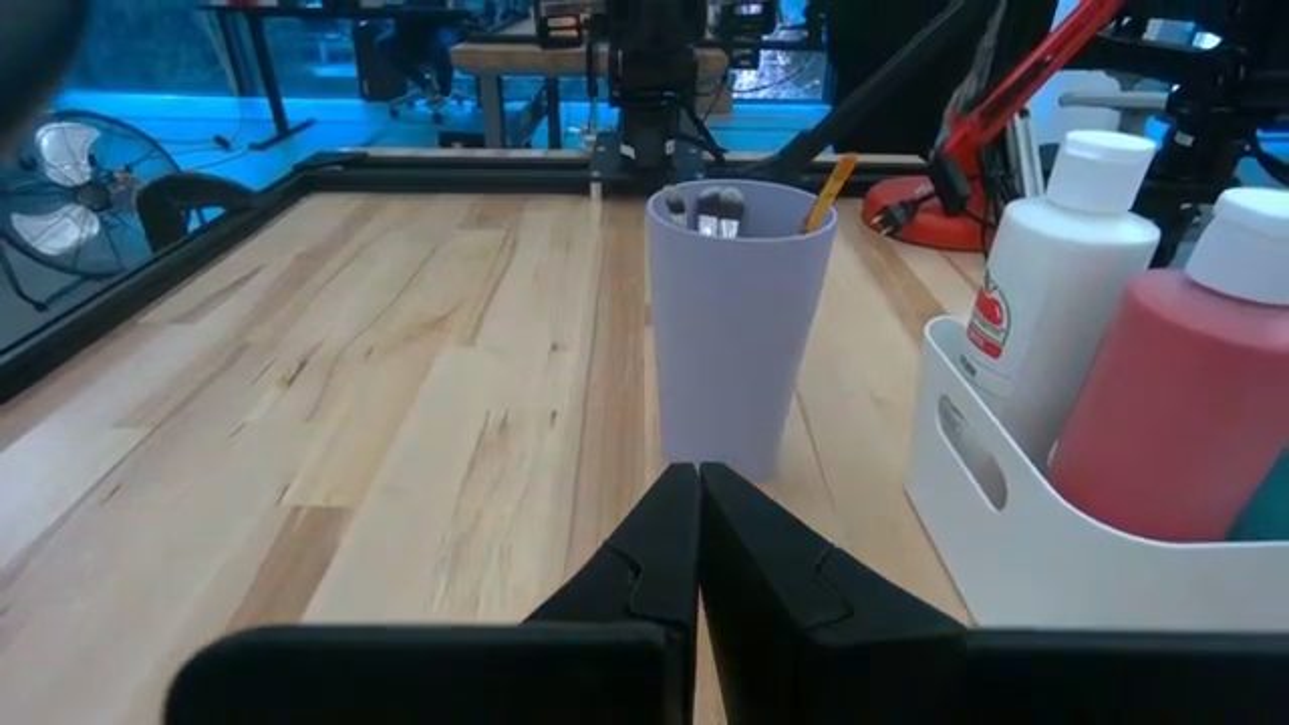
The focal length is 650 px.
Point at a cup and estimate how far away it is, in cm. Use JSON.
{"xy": [736, 288], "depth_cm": 24.8}
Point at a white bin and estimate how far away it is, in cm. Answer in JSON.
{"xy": [1050, 570], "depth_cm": 20.4}
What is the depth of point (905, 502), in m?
0.310
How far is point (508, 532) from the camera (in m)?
0.291
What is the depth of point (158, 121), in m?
3.969
